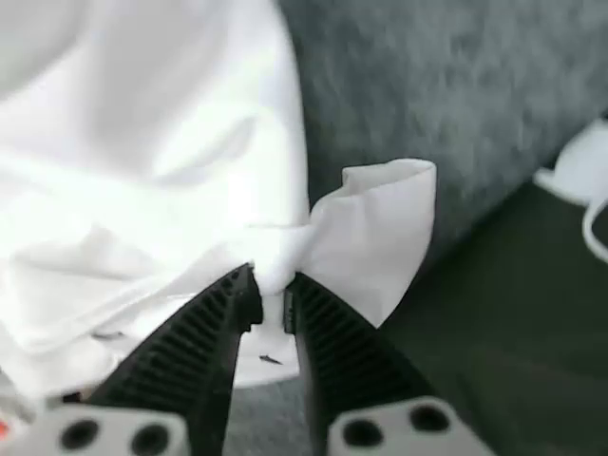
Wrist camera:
Please tell me the depth of the point at (364,154) as seen from the camera.
=> 13.5 cm
What's the camera depth reading for the point at (477,214)?
=> 14.0 cm
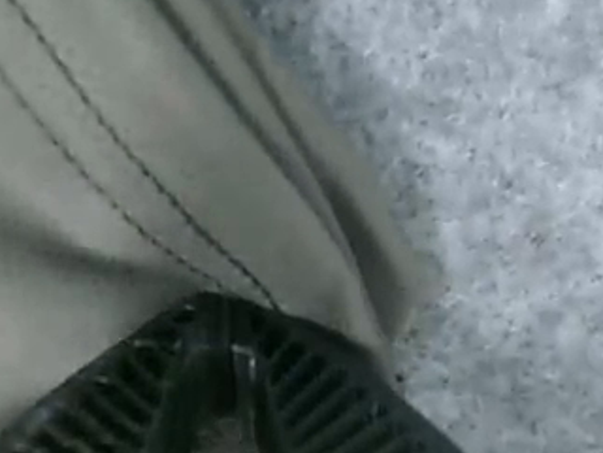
Please tell me the depth of the point at (232,416) as seen from the camera.
=> 12.3 cm
What's the camera depth reading for the point at (65,408)?
=> 10.1 cm
